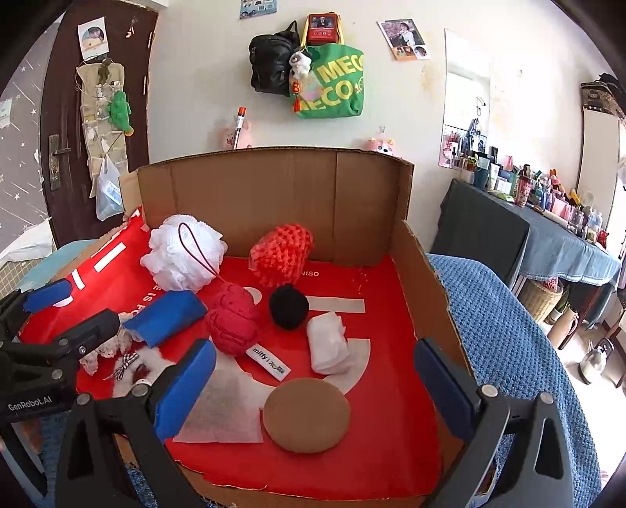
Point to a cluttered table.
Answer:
(545, 223)

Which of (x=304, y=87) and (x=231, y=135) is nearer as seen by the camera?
(x=304, y=87)

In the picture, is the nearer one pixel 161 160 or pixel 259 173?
pixel 259 173

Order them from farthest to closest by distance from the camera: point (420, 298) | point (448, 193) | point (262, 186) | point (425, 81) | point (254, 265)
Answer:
point (448, 193) → point (425, 81) → point (262, 186) → point (254, 265) → point (420, 298)

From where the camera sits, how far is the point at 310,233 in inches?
10.31

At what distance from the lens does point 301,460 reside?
0.108 meters

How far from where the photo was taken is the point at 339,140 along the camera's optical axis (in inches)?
41.89

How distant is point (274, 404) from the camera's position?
13.6 cm

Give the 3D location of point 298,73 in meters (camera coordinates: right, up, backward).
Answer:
(-0.064, 0.832, -0.753)

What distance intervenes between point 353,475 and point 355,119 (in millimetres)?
1260

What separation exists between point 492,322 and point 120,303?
41.8 centimetres

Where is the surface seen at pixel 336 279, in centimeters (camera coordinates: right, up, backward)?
(2.6, -0.9, -27.1)

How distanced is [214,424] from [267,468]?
0.141ft

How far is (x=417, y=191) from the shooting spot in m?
1.160

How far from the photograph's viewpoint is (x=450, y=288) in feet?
0.870

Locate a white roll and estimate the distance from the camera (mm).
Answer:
(327, 344), 171 mm

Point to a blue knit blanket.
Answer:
[509, 332]

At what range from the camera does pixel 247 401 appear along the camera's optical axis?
0.139 metres

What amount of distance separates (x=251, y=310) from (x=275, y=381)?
0.200ft

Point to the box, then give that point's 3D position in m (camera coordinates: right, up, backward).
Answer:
(415, 297), at (0.079, -0.020, -0.175)

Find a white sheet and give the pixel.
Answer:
(223, 414)

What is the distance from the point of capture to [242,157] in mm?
237
